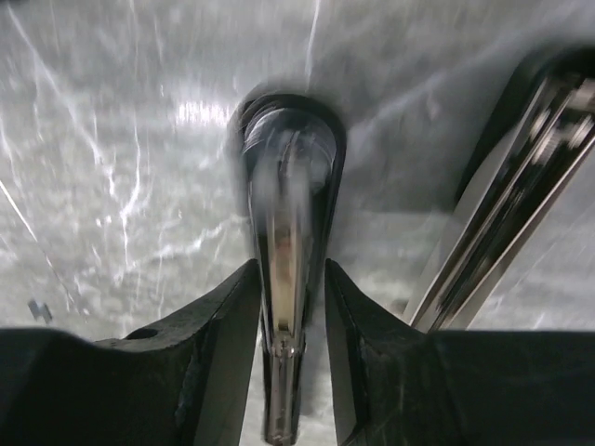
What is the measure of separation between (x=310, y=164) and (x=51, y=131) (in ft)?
0.50

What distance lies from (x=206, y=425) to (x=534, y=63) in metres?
0.14

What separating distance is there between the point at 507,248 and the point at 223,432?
0.359ft

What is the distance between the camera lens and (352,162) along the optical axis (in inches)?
6.16

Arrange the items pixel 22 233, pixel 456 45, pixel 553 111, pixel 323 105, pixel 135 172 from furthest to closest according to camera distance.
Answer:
1. pixel 22 233
2. pixel 135 172
3. pixel 323 105
4. pixel 456 45
5. pixel 553 111

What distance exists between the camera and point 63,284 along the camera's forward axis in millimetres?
292

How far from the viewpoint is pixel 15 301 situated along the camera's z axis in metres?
0.34

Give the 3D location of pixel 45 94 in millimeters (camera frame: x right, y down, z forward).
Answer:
(-130, -63, 181)

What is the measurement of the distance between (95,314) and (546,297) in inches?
12.84

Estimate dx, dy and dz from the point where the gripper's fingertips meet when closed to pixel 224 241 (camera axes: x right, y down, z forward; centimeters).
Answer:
(-4.0, -0.7, 5.9)

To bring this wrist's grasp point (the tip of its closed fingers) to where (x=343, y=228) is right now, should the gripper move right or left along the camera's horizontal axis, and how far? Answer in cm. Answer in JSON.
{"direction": "right", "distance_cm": 2.4}

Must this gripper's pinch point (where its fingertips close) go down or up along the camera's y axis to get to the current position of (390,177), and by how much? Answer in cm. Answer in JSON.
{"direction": "up", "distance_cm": 3.7}

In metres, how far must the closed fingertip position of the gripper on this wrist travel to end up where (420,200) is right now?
0.06

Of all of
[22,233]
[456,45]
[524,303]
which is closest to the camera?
[456,45]

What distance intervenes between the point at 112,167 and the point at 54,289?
171 millimetres

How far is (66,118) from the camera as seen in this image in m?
0.19

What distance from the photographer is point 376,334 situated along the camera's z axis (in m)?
0.07

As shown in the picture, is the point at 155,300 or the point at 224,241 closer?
the point at 224,241

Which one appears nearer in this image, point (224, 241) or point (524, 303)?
point (524, 303)

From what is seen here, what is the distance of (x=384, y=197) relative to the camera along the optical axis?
0.532 feet

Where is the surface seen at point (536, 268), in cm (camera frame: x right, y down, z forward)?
(10.4, 2.1, 16.2)

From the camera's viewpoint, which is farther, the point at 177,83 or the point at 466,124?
the point at 177,83

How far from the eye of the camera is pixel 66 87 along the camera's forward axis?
175 mm

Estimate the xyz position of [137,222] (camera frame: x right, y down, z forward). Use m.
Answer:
(-0.101, 0.001, 0.220)

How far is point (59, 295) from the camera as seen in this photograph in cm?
30.6

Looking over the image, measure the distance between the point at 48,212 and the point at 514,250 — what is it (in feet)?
0.88

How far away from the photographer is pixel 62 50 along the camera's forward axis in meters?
0.16
